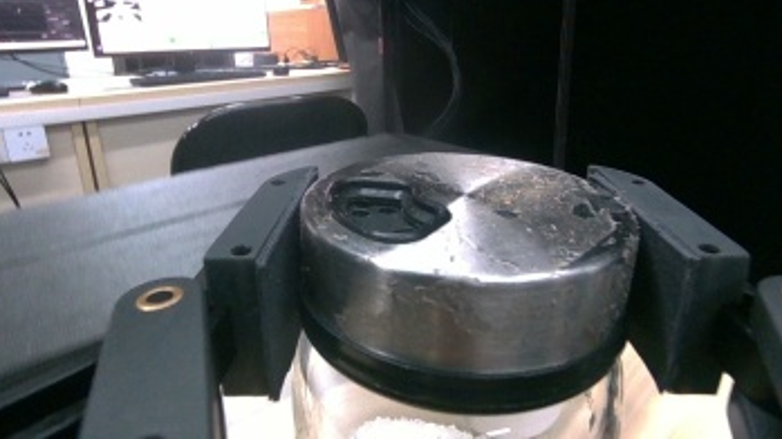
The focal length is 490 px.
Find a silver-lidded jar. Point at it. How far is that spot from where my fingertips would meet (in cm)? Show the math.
Where the fingertips would meet: at (447, 203), depth ≈ 11.4 cm
Silver-lidded jar: at (469, 249), depth ≈ 7.1 cm
Forward = object depth - fingertip depth = 7.1 - 11.4 = -4.3 cm
Right of the fingertips ≈ 0.0 cm
Down from the fingertips ≈ 0.4 cm
Straight-line distance = sqrt(forward^2 + right^2 + down^2) = sqrt((-4.3)^2 + 0.0^2 + 0.4^2) = 4.3 cm
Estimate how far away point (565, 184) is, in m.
0.095
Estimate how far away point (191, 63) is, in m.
1.898
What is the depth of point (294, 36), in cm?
214.6
